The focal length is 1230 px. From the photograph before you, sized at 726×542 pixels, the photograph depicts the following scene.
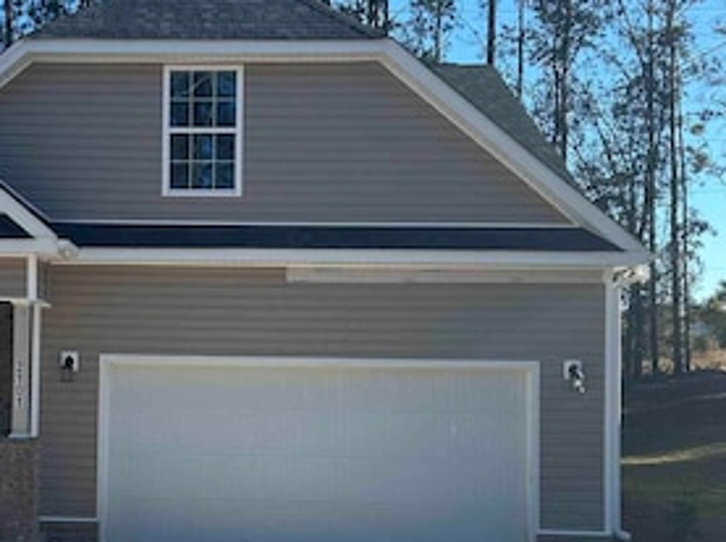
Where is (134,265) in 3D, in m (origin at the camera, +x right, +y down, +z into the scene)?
(-2.45, -0.06, 13.01)

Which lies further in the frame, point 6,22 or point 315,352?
point 6,22

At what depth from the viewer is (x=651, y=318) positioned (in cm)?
3452

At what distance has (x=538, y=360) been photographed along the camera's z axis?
44.0 feet

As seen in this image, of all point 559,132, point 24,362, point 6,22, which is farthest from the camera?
point 559,132

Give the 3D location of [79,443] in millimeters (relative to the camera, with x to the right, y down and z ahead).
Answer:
(-3038, 1864, 12899)

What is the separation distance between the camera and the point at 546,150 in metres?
15.4

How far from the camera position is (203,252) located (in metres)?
12.9

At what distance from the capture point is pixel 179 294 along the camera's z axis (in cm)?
1310

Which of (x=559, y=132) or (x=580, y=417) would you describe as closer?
(x=580, y=417)

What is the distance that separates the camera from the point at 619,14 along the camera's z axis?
33171 mm

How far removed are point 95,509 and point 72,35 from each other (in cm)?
525

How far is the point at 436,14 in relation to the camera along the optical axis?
32.3 m

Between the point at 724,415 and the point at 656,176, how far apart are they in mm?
9143

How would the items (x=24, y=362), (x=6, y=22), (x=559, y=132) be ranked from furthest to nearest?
(x=559, y=132) > (x=6, y=22) > (x=24, y=362)

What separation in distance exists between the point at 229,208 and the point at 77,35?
258 cm

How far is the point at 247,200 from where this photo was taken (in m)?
13.6

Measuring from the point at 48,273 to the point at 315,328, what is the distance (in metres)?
2.93

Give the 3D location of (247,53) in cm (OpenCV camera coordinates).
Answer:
(-128, -240, 1356)

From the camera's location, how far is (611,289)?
1362 cm

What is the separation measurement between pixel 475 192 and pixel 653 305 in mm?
21513

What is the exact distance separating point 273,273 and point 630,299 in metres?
24.7
